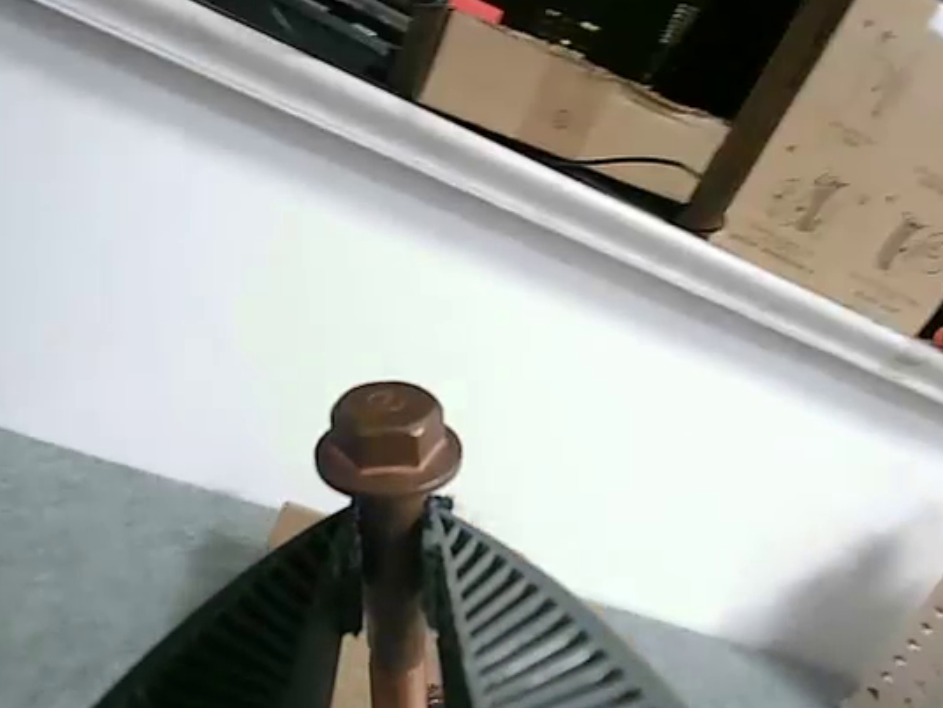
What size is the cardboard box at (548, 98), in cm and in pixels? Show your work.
Actual size ≈ 21.2 cm
Edges: (406, 43), (707, 160)
Size in pixels = √((707 − 406)² + (160 − 43)²) = 323 px
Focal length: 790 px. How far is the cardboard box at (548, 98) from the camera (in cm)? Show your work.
Distance = focal length × actual size ÷ size in pixels = 790 × 21.2 ÷ 323 = 51.9 cm
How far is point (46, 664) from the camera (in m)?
0.35
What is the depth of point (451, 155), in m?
0.45
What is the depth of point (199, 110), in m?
0.44
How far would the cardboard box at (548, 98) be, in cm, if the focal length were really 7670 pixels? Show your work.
Distance = focal length × actual size ÷ size in pixels = 7670 × 21.2 ÷ 323 = 503.4 cm
